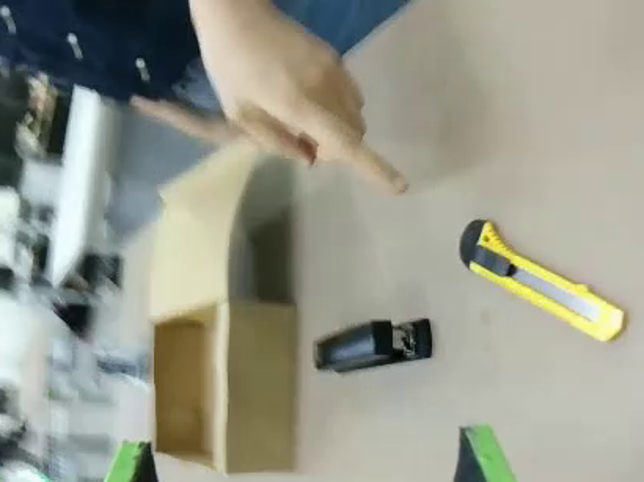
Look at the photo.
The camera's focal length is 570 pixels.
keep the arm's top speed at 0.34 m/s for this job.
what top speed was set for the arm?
the arm's top speed is set to 0.34 m/s.
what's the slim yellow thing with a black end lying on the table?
it's a utility knife.
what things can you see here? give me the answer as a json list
["person's hand", "open cardboard box", "black stapler", "yellow utility knife", "green-tipped gripper fingers"]
Does the camera see the spot at pixel x=481, y=184 at a greater distance than the open cardboard box at pixel x=223, y=361? Reply YES or NO.
NO.
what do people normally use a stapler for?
it's used to fasten sheets of paper together with staples.
